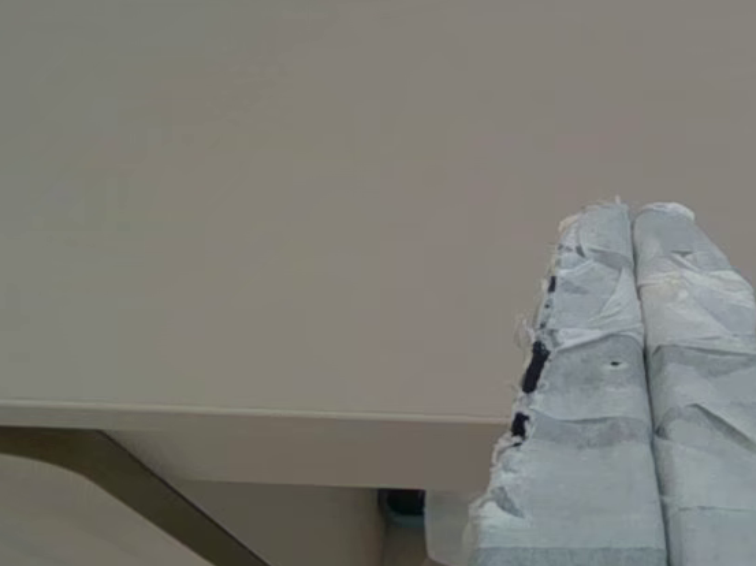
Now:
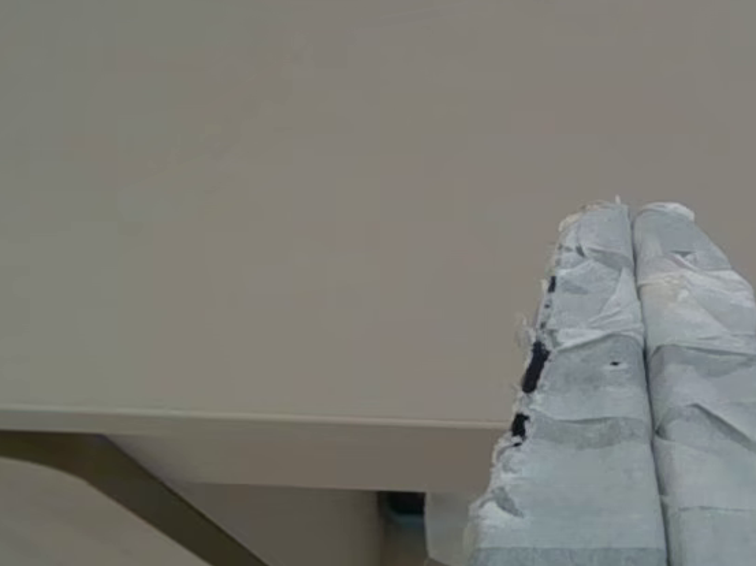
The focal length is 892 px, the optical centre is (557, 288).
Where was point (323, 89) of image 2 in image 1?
[323, 88]
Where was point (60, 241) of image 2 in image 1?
[61, 240]
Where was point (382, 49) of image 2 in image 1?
[382, 49]
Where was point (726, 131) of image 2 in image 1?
[725, 130]
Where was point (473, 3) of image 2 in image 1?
[473, 2]
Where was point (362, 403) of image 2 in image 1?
[362, 402]
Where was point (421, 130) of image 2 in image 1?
[421, 129]
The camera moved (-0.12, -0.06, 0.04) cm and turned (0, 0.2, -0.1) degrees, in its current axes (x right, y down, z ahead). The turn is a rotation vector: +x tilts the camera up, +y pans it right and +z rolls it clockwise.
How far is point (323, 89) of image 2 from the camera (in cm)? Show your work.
Same point in image 1: (323, 88)
Lens distortion: small
With the camera's turn undone = (323, 88) rotated by (0, -0.2, 0.1) degrees = (320, 87)
Shift in x = 320 - 323 = -3 px, too small to triangulate
Depth ~ 29.2 cm
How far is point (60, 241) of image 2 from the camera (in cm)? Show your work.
Same point in image 1: (61, 240)
Lens distortion: small
With the camera's turn undone = (61, 240) rotated by (0, -0.2, 0.1) degrees = (57, 239)
Shift in x = 57 - 60 = -3 px, too small to triangulate
Depth ~ 26.0 cm
